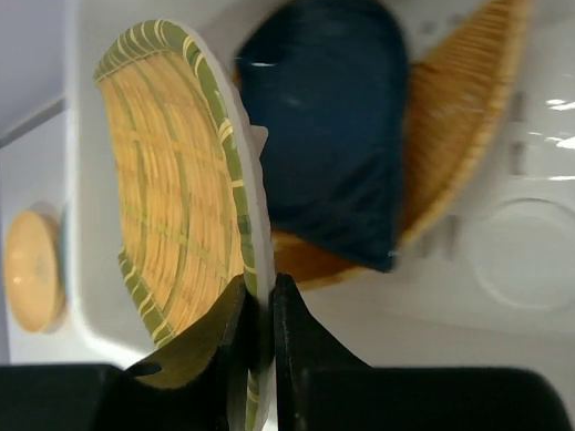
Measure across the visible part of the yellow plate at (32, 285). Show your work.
True size ≈ 19.6 cm
Edge pixels: (27, 210), (37, 331)
Apparent size = sqrt((37 - 27)^2 + (331 - 210)^2) = 121 px
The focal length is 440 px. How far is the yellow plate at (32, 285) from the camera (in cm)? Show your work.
Distance = focal length * true size / apparent size = 440 * 19.6 / 121 = 71.3 cm
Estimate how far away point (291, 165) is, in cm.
28.5
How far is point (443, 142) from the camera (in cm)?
26.6
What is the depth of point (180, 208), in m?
0.224
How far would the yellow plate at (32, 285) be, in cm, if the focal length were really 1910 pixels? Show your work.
Distance = focal length * true size / apparent size = 1910 * 19.6 / 121 = 309.4 cm
